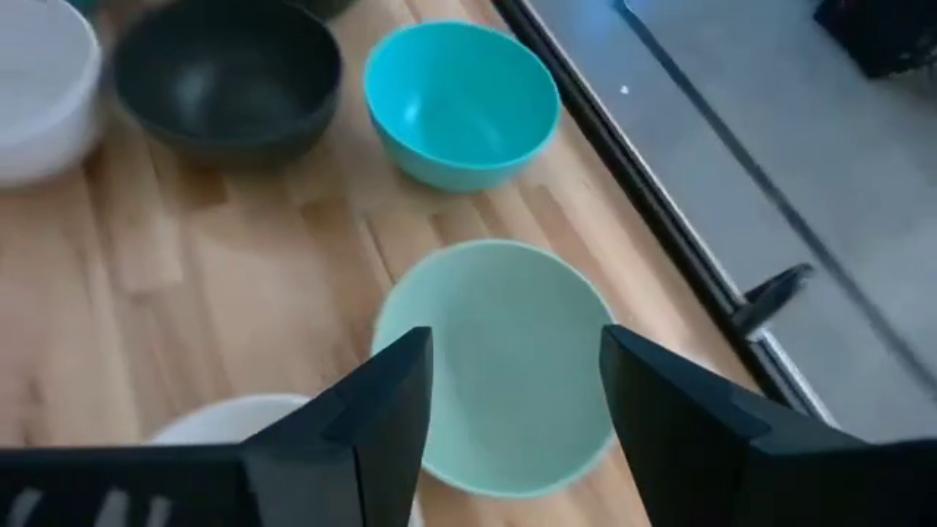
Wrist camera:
Depth aside, aligning with the white bowl seen at (229, 419) needs a move of 13.7 centimeters to the left and 10.2 centimeters down.
The straight-line distance between the gripper tips and the teal bowl seen at (516, 314) is 22.7 centimeters.
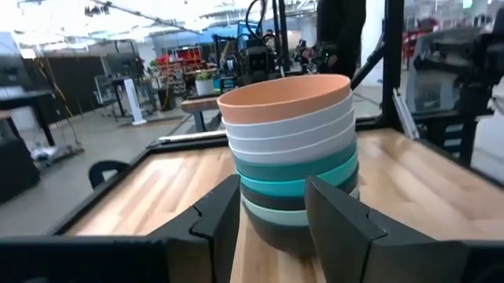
The straight-line distance between the gripper tips and the white bowl seen at (286, 126) is 12.9 centimeters.
